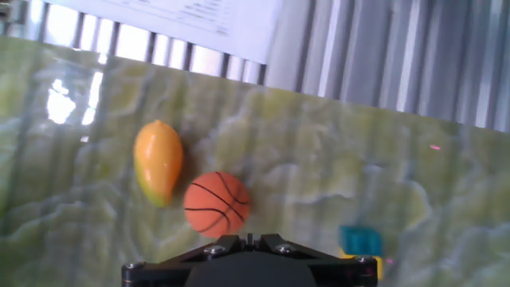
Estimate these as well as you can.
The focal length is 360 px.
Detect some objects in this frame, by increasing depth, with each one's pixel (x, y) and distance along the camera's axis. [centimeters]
1. orange toy basketball: [216, 204]; 30.9 cm
2. teal and yellow block: [354, 241]; 33.4 cm
3. yellow toy mango: [158, 149]; 34.1 cm
4. white paper sheet: [242, 29]; 37.6 cm

